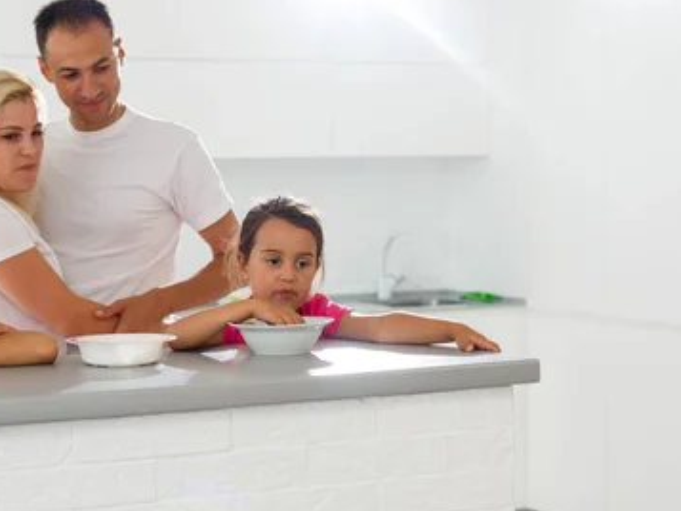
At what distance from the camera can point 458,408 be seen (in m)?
2.63

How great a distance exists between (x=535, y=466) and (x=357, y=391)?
3219 millimetres

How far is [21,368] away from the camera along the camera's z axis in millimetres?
2559

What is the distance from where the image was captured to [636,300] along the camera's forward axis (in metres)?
5.11

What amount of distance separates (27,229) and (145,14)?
224 centimetres

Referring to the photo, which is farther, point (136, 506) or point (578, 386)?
point (578, 386)

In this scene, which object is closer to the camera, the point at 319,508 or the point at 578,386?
the point at 319,508

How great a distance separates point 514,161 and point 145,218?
2517 millimetres

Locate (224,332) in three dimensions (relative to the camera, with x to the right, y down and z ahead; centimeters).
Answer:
(-22, 15, 294)

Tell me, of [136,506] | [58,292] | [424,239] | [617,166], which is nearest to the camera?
[136,506]

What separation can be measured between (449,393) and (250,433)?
0.37 m

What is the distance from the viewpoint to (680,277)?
4923mm

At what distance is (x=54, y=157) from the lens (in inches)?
135

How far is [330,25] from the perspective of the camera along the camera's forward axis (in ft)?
18.1

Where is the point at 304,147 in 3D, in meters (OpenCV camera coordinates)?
(-0.13, -0.39, 5.52)

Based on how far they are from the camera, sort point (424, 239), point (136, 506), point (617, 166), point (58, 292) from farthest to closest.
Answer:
point (424, 239)
point (617, 166)
point (58, 292)
point (136, 506)

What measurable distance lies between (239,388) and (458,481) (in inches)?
18.0

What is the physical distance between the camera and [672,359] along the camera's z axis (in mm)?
4954

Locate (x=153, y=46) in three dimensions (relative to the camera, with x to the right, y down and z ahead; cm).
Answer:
(-64, -71, 520)

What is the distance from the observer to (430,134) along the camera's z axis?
575 centimetres

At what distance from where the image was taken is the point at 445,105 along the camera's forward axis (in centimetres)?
577

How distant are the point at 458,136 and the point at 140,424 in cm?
360
